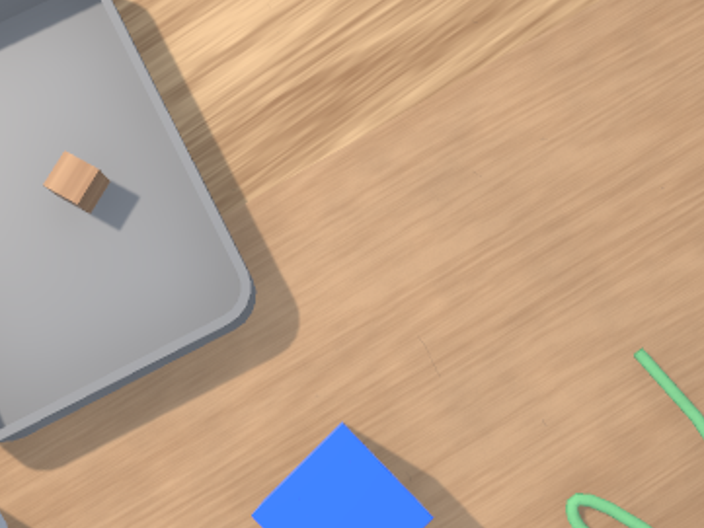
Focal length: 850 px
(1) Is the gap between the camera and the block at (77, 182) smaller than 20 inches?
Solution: yep
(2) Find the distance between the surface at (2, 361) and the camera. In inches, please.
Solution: 15.9
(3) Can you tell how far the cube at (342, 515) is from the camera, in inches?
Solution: 13.7
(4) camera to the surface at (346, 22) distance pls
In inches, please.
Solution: 17.4
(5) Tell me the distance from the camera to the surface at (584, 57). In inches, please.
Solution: 17.2
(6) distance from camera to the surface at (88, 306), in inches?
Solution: 16.1
